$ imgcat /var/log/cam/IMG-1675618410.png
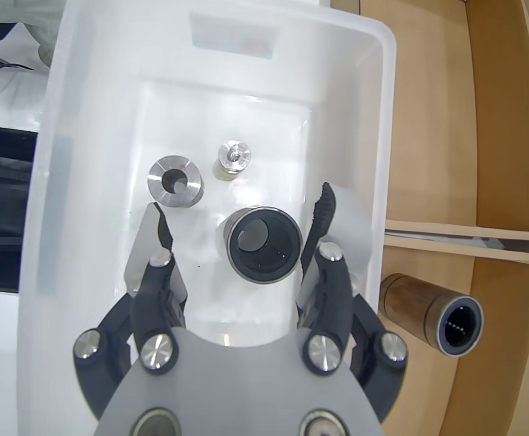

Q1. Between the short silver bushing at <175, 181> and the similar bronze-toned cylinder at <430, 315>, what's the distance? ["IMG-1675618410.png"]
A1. 22.8 cm.

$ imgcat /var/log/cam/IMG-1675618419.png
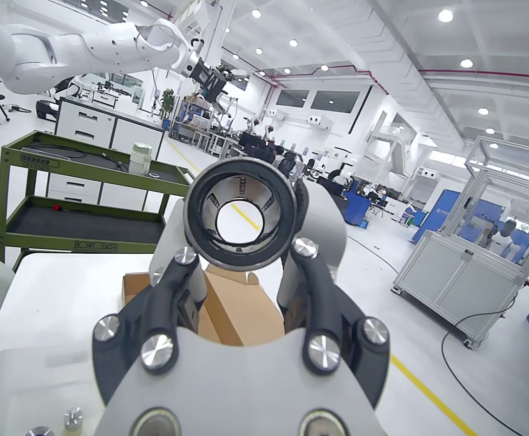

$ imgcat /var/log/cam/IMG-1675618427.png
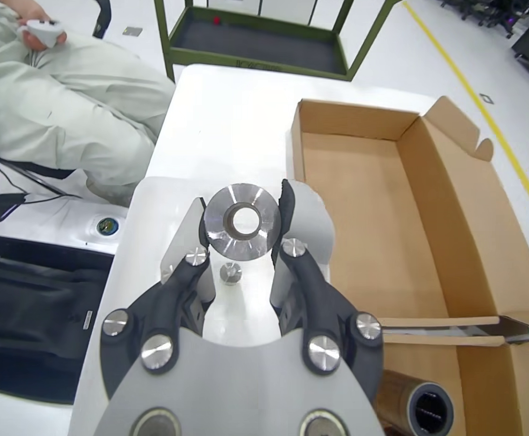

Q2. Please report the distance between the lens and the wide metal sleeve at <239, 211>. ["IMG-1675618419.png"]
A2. 320.6 cm.

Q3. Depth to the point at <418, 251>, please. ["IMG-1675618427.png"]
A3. 33.6 cm.

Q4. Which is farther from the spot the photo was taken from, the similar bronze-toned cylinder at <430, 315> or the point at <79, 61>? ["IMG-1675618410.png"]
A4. The similar bronze-toned cylinder at <430, 315>.

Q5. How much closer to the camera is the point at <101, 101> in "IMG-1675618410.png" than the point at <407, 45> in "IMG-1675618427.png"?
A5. 171.2 cm.

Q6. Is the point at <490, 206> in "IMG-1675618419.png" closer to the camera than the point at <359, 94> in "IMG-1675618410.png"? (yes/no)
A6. No.

